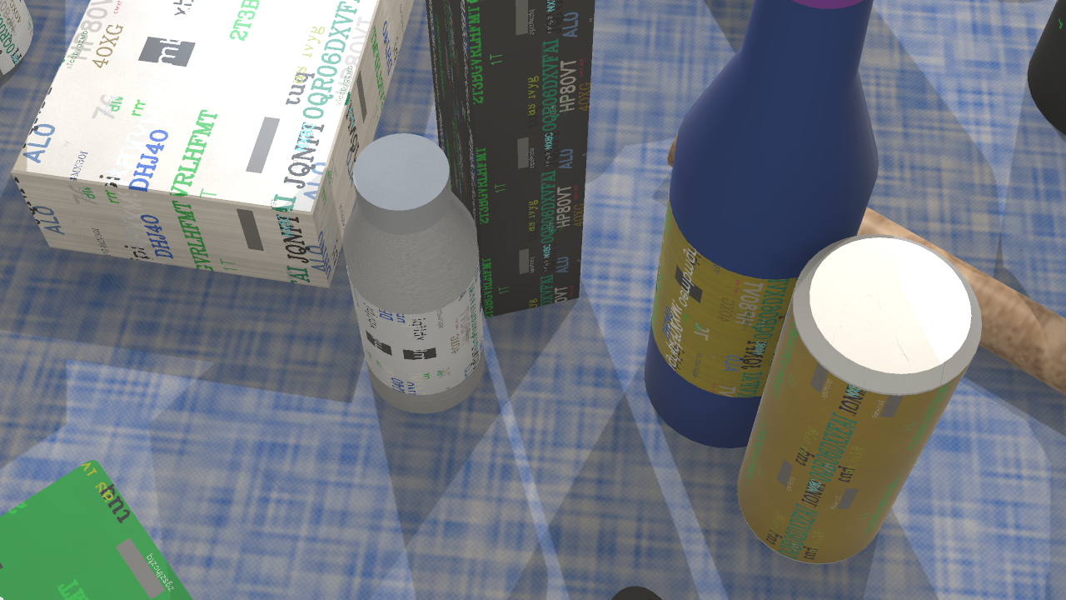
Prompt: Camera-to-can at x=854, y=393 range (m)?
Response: 0.384 m.

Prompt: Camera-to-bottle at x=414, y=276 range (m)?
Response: 0.446 m.

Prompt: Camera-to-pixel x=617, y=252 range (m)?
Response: 0.560 m.

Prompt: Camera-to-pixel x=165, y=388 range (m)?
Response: 0.527 m.

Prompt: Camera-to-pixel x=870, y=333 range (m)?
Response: 0.384 m.

